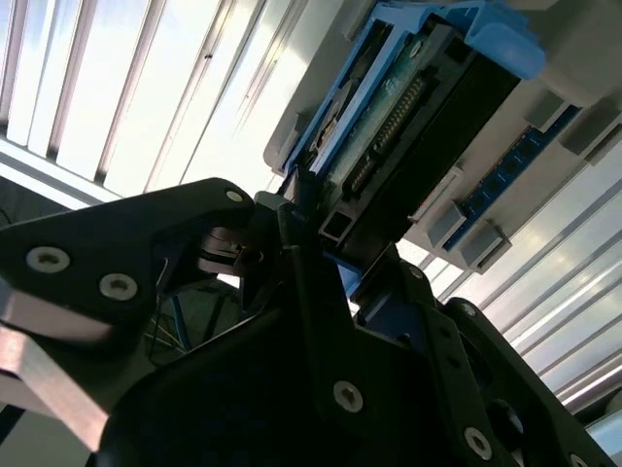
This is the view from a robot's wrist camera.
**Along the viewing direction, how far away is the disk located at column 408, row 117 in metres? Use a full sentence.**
The camera depth at the disk located at column 408, row 117 is 0.104 metres.

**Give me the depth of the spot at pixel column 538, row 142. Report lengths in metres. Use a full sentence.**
The spot at pixel column 538, row 142 is at a depth of 0.258 metres.

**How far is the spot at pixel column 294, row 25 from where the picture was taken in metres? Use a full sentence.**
The camera depth at the spot at pixel column 294, row 25 is 0.254 metres.

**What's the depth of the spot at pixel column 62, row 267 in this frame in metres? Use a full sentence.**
In camera coordinates, the spot at pixel column 62, row 267 has a depth of 0.068 metres.

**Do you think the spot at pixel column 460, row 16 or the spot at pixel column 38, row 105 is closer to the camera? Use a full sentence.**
Of the spot at pixel column 460, row 16 and the spot at pixel column 38, row 105, the lower depth value goes to the spot at pixel column 460, row 16.

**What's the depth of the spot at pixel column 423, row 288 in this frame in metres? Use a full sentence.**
Looking through the camera, the spot at pixel column 423, row 288 is about 0.121 metres away.

